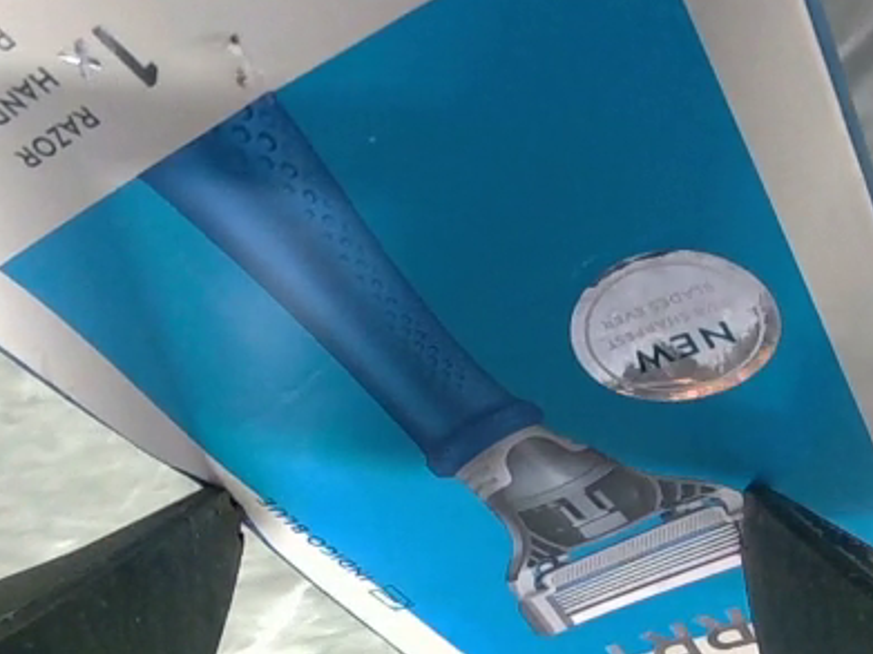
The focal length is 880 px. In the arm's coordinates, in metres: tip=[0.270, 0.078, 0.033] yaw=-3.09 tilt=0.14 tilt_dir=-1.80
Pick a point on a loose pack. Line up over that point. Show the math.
Loose pack: at (483, 329)
Where the gripper would land: (489, 504)
Offset right in the image: about 0.000 m
Offset up in the image: about 0.043 m
Image right, in the arm's axes = (cos(yaw), sin(yaw)) = (cos(-3.09), sin(-3.09)) = (-0.999, -0.052)
Image up, in the arm's axes = (-sin(yaw), cos(yaw)) = (0.052, -0.999)
Move = offset right * image right + offset up * image up = 0.000 * (-0.999, -0.052) + 0.043 * (0.052, -0.999) = (0.002, -0.043) m
Goal = tip + move = (0.270, 0.078) + (0.002, -0.043) = (0.272, 0.035) m
Length of the move = sqrt(0.002^2 + (-0.043)^2) = 0.043 m
Already lined up (within 0.02 m)? 0.043 >= 0.02, so no
